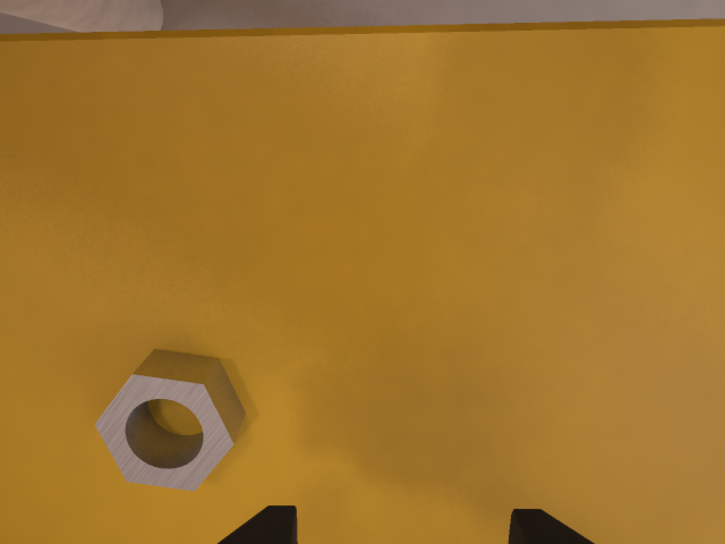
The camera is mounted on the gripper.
1. How far do you reckon the point at (528, 456) is from the nut at (162, 447)?
Looks like 106 mm.
2. How far do you reckon the point at (622, 117) is from the point at (467, 192)?
Looks like 42 mm.
3. How far do you reckon the point at (540, 243) is from the point at (497, 451)?
Looks like 63 mm.
